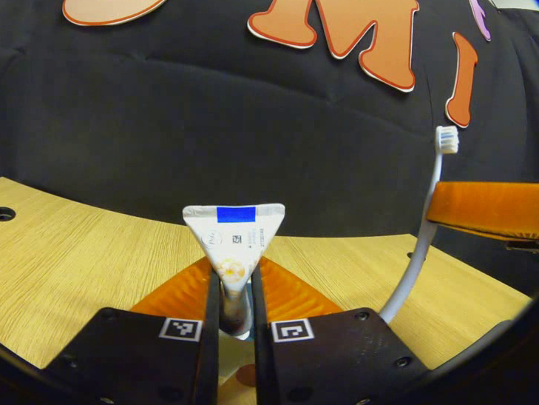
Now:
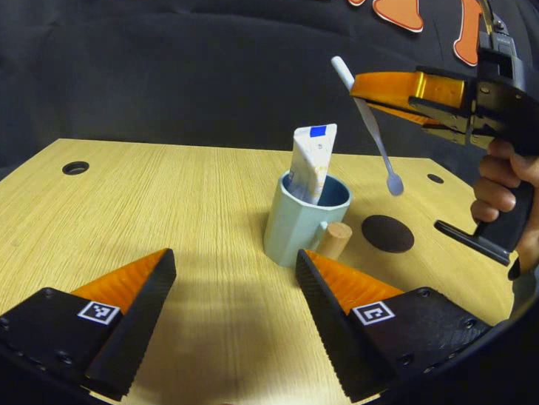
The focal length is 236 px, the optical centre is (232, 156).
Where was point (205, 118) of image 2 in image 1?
[148, 185]
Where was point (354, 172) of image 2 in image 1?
[321, 260]
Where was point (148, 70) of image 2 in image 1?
[93, 120]
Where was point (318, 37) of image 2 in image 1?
[289, 98]
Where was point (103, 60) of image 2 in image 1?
[53, 100]
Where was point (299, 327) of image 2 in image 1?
out of view
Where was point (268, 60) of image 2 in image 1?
[227, 122]
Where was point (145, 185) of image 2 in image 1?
[61, 252]
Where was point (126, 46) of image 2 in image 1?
[76, 88]
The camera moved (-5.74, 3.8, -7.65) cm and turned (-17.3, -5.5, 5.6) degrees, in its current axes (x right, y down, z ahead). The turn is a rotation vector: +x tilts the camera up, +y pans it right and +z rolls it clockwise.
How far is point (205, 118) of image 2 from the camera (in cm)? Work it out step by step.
Same point in image 1: (148, 185)
Lens distortion: too large to triangulate
Depth by eye ≈ 50.8 cm
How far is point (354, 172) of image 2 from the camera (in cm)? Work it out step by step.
Same point in image 1: (321, 260)
Lens distortion: too large to triangulate
Depth by eye ≈ 48.8 cm
